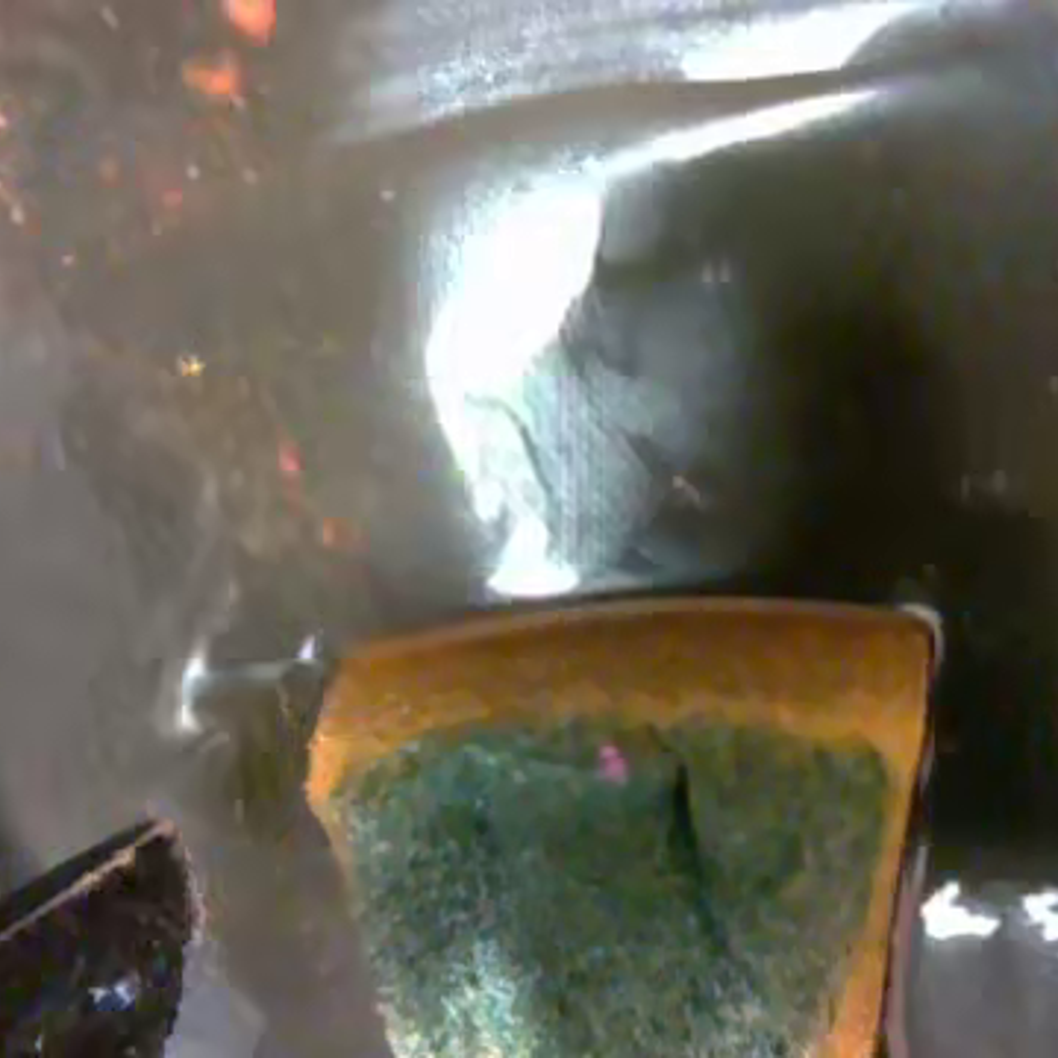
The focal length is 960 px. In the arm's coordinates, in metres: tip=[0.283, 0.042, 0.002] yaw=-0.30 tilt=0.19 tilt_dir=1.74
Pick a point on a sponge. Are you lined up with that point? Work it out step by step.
Sponge: pixel (627, 771)
Spot straight below the gripper: (642, 875)
Error right in the image ≈ 0.000 m
Error up in the image ≈ 0.017 m
Image right, in the arm's axes = (cos(yaw), sin(yaw)) = (cos(-0.30), sin(-0.30)) = (0.955, -0.296)
Image up, in the arm's axes = (-sin(yaw), cos(yaw)) = (0.296, 0.955)
Move = error right * image right + error up * image up = 0.000 * (0.955, -0.296) + 0.017 * (0.296, 0.955) = (0.005, 0.016) m
Goal = tip + move = (0.283, 0.042) + (0.005, 0.016) = (0.288, 0.058) m
Length of the move = sqrt(0.005^2 + 0.016^2) = 0.017 m
Lined up (within 0.02 m)? 0.017 < 0.02, so yes
